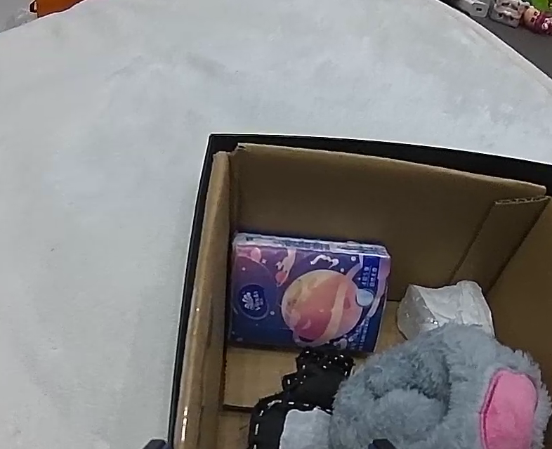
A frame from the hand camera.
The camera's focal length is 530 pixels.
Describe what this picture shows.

An open cardboard box on a white surface holds a purple pack with a planet design, a fluffy grey item with a pink patch, something white and crumpled, and a black item with white stitching.

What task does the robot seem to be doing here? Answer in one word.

Packing

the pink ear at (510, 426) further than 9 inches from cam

nope

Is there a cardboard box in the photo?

Yes, there is an open cardboard box.

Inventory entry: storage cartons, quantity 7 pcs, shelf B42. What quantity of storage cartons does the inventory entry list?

7 pcs

